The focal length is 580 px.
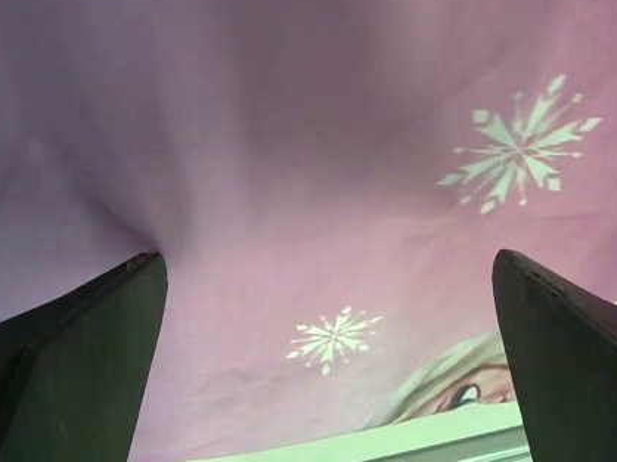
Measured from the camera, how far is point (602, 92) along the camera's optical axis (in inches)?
5.45

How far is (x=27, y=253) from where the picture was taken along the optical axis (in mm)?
138

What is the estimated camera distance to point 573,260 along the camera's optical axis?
0.202m

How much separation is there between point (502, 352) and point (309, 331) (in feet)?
0.301

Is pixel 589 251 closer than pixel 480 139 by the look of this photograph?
No

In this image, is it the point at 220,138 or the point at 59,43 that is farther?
the point at 220,138

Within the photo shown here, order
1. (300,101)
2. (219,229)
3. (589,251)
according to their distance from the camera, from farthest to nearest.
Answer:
(589,251)
(219,229)
(300,101)

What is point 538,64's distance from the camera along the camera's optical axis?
5.05 inches

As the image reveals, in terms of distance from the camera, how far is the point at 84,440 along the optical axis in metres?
0.105

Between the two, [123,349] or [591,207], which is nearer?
[123,349]

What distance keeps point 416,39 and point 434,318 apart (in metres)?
0.119

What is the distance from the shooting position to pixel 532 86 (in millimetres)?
133

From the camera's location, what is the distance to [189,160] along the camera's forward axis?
0.424 ft

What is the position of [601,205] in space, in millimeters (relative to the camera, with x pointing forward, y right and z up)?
(176, 91, 8)

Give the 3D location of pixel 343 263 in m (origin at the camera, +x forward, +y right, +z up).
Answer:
(0.172, 0.010, -0.009)

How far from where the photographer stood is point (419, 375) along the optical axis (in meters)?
0.235

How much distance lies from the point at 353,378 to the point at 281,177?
0.111 m

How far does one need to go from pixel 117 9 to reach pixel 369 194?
0.077 metres

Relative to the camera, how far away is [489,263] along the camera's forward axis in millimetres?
190

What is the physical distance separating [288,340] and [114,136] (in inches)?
3.96

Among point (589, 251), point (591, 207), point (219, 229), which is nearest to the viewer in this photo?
point (219, 229)

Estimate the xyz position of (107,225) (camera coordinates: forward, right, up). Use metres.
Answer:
(0.138, -0.048, 0.002)
